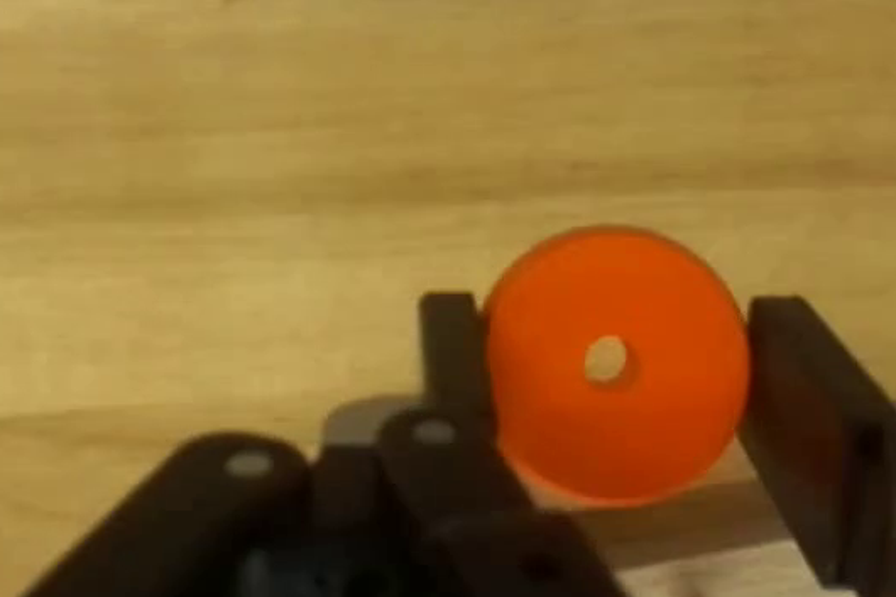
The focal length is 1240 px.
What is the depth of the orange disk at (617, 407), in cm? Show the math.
Physical size ~ 3.8 cm
Endpoints: (617, 227), (617, 508)
Size in the image = 508 - 227 = 281 px
Depth = focal length * physical size / size in the image = 1240 * 3.8 / 281 = 16.8 cm
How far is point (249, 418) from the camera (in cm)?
24.9
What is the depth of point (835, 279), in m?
0.244
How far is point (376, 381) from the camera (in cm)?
24.7
